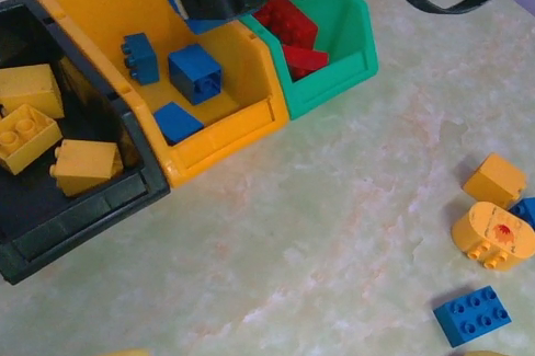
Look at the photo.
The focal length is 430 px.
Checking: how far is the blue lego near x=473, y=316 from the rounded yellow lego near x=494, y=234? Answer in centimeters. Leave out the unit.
7.2
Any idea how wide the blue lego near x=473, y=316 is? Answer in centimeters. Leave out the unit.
3.2
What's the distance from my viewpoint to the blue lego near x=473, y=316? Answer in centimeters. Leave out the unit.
33.0
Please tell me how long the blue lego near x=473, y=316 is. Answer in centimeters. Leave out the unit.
5.1
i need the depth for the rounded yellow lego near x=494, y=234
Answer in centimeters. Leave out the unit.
35.6
